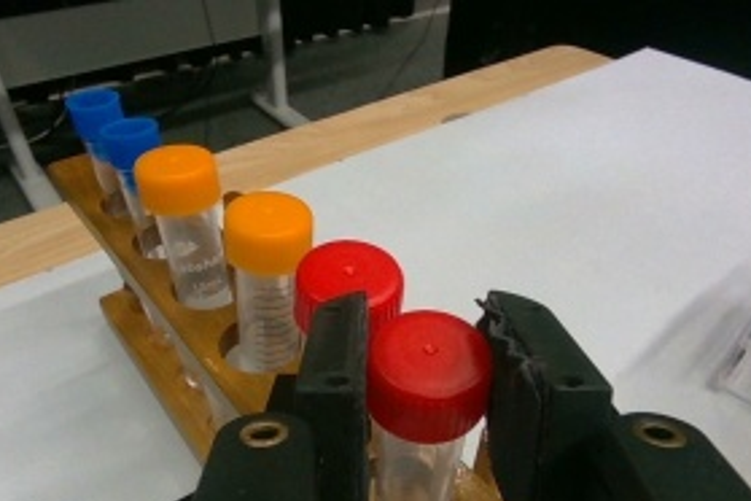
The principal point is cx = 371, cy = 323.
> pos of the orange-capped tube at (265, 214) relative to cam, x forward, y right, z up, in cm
(13.7, -2.5, 2.6)
